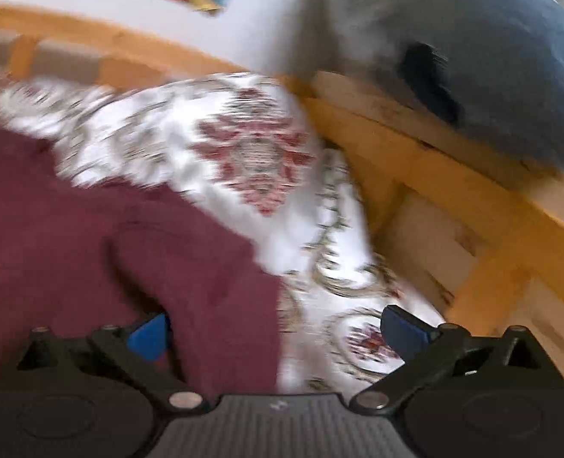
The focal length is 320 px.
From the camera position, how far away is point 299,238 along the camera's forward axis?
0.34 m

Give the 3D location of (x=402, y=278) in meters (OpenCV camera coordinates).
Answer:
(0.128, 0.052, 0.320)

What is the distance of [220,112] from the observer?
1.253 feet

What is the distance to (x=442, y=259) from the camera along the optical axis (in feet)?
1.03

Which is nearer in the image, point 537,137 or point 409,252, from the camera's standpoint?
point 537,137

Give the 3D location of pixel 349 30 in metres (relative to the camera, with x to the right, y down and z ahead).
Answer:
(0.098, -0.290, 0.394)

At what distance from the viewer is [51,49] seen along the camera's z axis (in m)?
0.39

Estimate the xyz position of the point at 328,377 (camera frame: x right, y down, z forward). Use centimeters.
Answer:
(2.6, 8.3, 16.4)

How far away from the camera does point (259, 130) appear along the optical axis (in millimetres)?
389

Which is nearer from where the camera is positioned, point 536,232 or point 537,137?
point 537,137

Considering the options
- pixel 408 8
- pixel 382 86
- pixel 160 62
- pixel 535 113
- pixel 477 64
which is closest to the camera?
pixel 535 113

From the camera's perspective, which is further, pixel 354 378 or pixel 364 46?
pixel 364 46

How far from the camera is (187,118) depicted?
1.196 feet

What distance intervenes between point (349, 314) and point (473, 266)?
0.495 feet

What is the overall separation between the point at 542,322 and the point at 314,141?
1.211ft

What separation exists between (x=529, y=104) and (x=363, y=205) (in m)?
0.25

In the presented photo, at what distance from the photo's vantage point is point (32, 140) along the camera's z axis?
0.24m

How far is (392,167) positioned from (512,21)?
227mm

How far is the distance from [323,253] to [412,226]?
0.12 meters

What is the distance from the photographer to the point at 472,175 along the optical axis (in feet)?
0.90

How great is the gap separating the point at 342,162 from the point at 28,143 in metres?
0.39

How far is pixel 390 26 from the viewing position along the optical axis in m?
0.30

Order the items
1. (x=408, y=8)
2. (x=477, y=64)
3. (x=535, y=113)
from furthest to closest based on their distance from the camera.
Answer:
(x=408, y=8)
(x=477, y=64)
(x=535, y=113)
